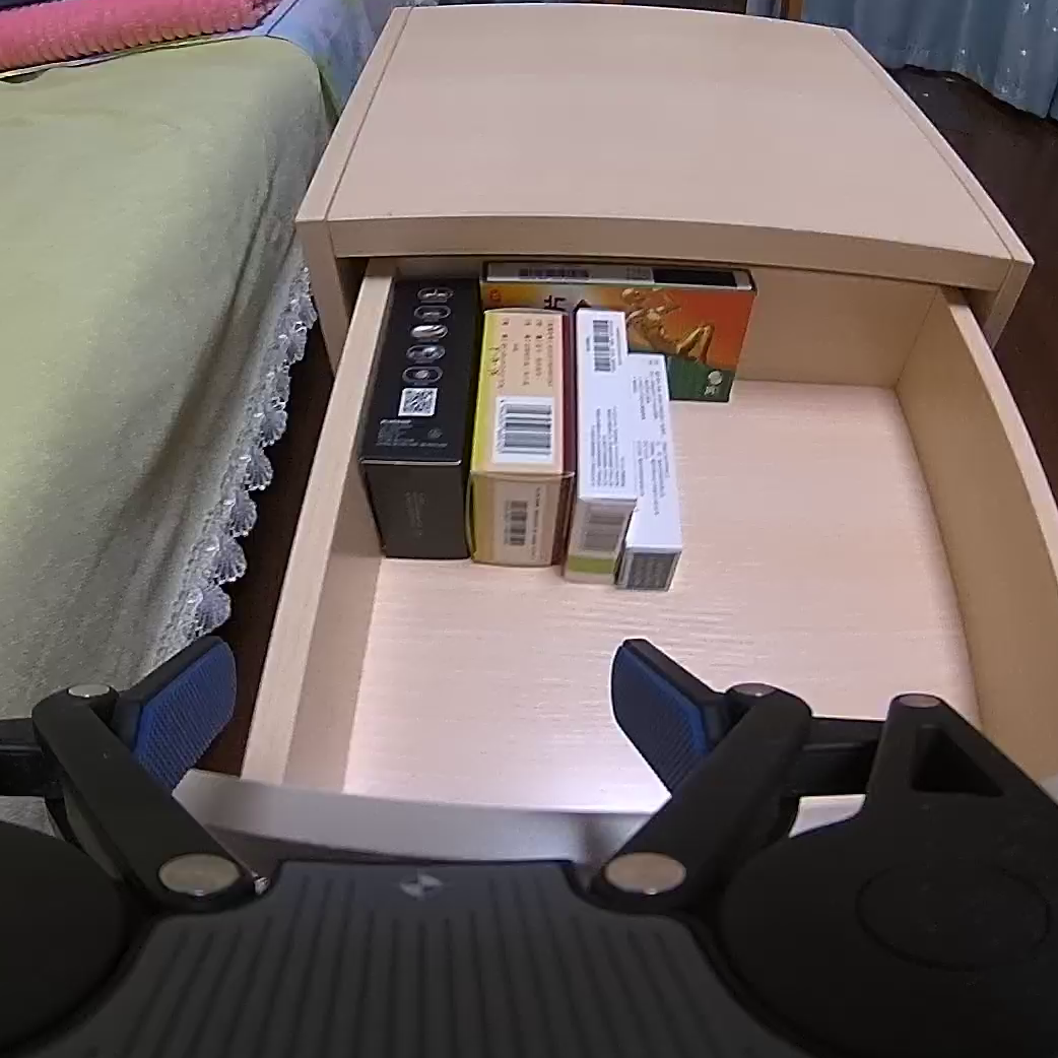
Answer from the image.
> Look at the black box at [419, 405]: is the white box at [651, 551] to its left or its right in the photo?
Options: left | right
right
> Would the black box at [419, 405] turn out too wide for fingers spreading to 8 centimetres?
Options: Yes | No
No
